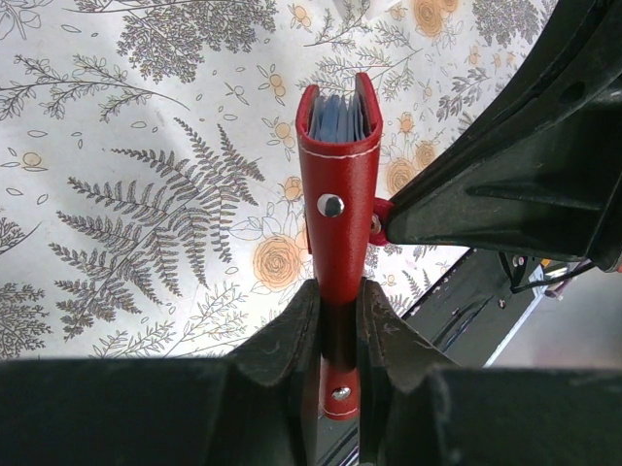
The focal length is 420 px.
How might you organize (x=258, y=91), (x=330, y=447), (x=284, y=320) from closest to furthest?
(x=284, y=320), (x=258, y=91), (x=330, y=447)

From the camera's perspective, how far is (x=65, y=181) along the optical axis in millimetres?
243

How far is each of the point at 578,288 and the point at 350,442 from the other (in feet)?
1.419

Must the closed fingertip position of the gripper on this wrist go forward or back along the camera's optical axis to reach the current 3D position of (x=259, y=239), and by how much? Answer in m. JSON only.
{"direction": "forward", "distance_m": 0.157}

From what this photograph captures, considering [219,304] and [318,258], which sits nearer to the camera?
[318,258]

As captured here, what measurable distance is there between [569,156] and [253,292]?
220 mm

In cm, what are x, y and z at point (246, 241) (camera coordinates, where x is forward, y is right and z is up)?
(30.1, -4.5, -0.6)

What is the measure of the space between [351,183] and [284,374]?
0.167 ft

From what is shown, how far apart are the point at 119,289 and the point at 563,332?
558mm

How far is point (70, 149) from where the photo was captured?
9.63 inches

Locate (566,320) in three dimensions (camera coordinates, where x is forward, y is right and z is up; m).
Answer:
(0.553, 0.358, -0.124)

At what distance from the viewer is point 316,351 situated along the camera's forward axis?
99 millimetres

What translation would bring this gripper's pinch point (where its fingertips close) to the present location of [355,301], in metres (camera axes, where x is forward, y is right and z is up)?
(-0.025, 0.002, 0.000)

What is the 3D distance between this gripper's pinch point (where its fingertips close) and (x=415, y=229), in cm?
3.8

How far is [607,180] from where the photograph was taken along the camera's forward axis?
0.138 meters

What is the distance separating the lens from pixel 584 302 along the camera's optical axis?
58.3 centimetres

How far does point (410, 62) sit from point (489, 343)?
310 millimetres

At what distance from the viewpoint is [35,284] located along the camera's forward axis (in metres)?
0.236

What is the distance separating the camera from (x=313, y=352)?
9.1cm

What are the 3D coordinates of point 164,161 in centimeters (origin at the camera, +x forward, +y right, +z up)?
(27.1, -9.1, 4.5)

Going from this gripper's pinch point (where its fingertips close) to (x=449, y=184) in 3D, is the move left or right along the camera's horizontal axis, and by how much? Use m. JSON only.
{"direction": "right", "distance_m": 0.039}

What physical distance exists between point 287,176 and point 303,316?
225mm

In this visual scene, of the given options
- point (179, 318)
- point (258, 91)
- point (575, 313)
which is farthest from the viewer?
point (575, 313)

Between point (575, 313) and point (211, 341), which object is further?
point (575, 313)

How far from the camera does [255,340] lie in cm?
9.0

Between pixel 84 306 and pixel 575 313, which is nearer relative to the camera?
pixel 84 306

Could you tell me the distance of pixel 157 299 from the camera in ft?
0.883
